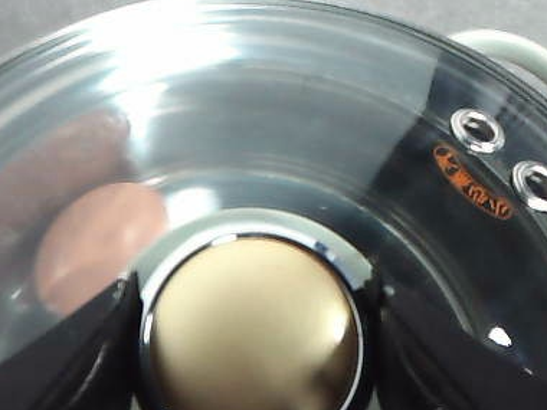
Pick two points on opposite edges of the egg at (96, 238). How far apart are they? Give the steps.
True size: about 5.4 cm
Edge pixels: (37, 292), (153, 189)
Apparent size = sqrt((153 - 37)^2 + (292 - 189)^2) = 155 px
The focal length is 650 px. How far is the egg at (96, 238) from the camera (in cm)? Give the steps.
Distance = focal length * true size / apparent size = 650 * 5.4 / 155 = 22.6 cm
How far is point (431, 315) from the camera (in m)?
0.110
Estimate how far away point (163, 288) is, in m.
0.115
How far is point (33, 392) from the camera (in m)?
0.085
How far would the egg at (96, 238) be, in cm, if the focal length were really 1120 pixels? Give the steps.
Distance = focal length * true size / apparent size = 1120 * 5.4 / 155 = 39.0 cm
